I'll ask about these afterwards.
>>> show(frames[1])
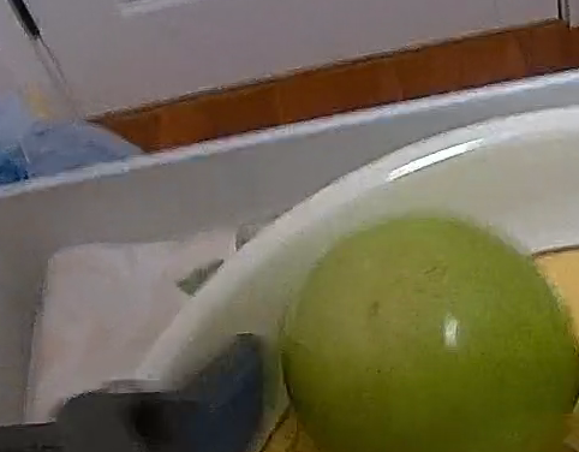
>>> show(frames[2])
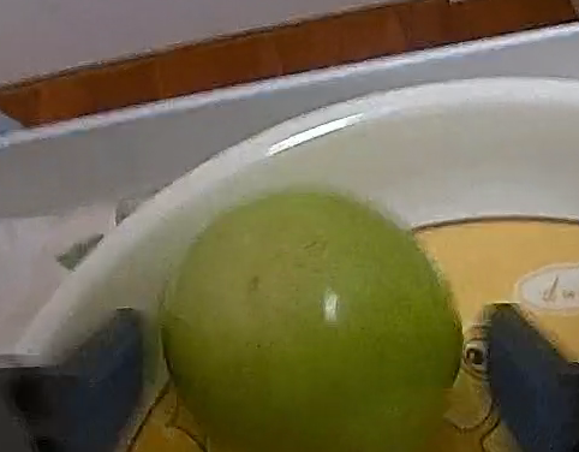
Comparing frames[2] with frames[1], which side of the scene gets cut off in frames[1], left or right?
right
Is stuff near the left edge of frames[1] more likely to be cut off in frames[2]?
yes
